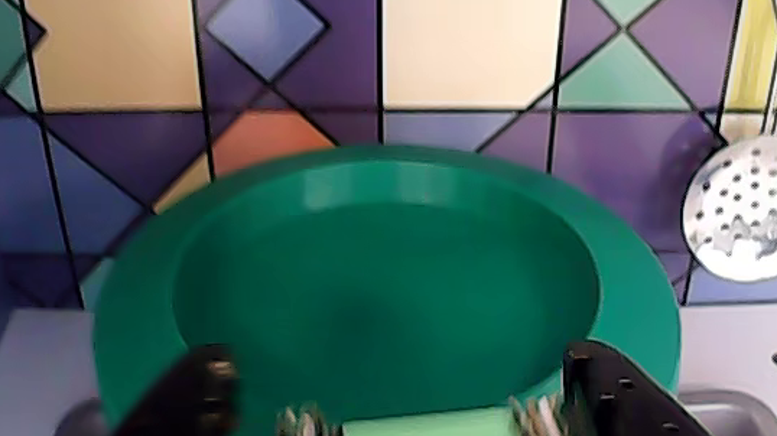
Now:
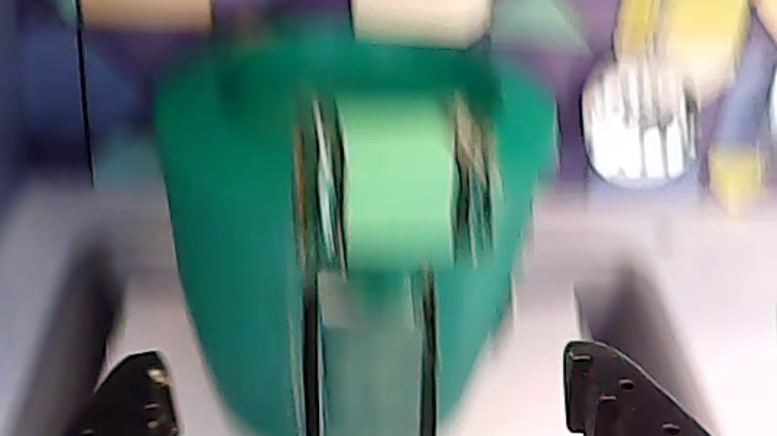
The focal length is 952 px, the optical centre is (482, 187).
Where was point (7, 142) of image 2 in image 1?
out of view
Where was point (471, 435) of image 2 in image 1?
out of view
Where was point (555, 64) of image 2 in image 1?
[644, 136]
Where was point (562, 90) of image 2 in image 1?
[654, 166]
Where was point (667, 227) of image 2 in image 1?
out of view
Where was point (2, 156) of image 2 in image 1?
out of view
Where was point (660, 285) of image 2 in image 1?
out of view
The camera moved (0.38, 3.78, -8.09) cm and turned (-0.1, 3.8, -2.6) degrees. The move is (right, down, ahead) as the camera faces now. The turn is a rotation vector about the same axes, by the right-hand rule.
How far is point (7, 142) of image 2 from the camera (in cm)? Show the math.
Same point in image 1: out of view, so can't triangulate
Estimated depth ≈ 39.0 cm
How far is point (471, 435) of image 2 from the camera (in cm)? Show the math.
Same point in image 1: out of view, so can't triangulate
Estimated depth ≈ 32.4 cm
